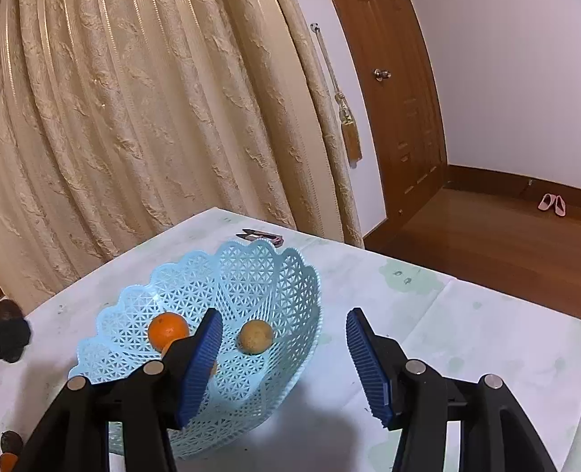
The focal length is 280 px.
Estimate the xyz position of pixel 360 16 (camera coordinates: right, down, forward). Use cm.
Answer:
(39.1, -120.3, 111.6)

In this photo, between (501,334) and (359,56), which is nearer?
(501,334)

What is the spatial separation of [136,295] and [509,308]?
336 mm

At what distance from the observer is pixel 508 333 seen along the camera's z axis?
141 mm

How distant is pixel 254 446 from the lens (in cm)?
13.2

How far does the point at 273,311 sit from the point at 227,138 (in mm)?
664

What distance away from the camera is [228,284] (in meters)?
0.261

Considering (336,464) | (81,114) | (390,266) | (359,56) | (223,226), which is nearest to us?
(336,464)

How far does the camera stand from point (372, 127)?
1.307 m

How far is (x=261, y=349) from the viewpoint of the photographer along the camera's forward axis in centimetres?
19.3

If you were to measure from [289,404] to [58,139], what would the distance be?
26.53 inches

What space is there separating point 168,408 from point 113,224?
0.761 m

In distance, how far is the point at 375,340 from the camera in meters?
0.089

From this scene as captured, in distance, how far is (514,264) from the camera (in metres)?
1.099

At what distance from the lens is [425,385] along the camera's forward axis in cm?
6.3

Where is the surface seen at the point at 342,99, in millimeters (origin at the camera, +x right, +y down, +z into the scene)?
(230, -604, 1099)

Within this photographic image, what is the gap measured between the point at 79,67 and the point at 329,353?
0.837 metres

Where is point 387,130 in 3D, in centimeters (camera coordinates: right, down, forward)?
(54.6, -59.3, 139.8)

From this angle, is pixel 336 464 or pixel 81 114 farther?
pixel 81 114

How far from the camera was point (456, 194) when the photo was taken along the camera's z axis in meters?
1.889

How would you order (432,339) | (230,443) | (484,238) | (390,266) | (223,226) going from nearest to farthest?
(230,443) → (432,339) → (390,266) → (223,226) → (484,238)

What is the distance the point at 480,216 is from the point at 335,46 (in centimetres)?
139.3

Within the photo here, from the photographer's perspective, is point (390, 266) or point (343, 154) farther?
point (343, 154)
